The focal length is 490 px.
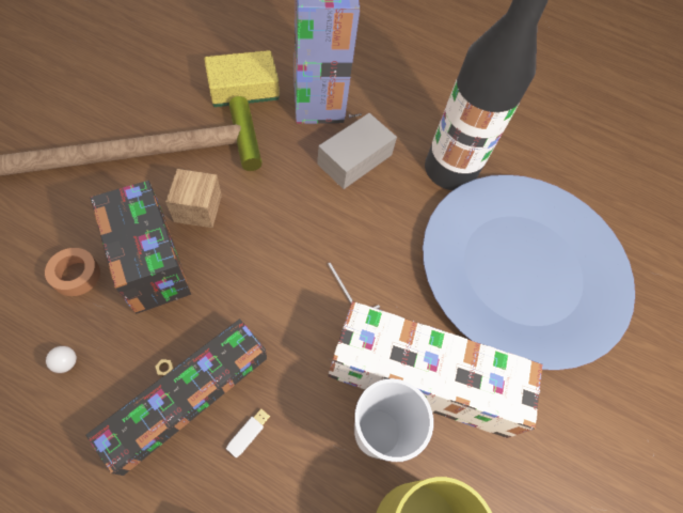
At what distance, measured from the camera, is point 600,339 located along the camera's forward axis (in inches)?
22.56

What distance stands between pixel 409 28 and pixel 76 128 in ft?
1.772

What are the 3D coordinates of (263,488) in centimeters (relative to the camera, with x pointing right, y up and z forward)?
(-7.8, -23.0, 48.3)

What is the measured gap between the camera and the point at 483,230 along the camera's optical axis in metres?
0.642

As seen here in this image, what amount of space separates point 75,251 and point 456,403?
450 mm

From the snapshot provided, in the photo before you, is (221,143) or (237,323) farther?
(221,143)

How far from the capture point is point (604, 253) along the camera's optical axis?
2.072ft

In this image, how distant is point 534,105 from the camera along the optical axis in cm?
76.2

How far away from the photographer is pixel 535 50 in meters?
0.496

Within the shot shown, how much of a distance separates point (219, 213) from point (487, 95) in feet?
1.139

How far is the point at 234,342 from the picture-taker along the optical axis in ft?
1.663

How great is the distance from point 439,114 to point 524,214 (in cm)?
20.0

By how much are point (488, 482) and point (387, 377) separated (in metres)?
0.160

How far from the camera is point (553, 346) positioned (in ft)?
1.861

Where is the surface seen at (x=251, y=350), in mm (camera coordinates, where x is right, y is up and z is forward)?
(-93, -97, 505)

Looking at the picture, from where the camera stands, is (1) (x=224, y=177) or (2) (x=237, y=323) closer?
(2) (x=237, y=323)

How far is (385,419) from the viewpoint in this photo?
52.0cm

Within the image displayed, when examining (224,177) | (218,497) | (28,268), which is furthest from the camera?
(224,177)

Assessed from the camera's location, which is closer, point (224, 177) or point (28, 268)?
point (28, 268)

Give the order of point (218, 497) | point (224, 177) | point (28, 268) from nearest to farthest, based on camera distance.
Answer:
point (218, 497) → point (28, 268) → point (224, 177)

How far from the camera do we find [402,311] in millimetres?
583

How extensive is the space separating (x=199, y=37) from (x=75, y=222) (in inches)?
14.06

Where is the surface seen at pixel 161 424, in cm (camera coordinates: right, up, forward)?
(-17.1, -16.0, 46.4)
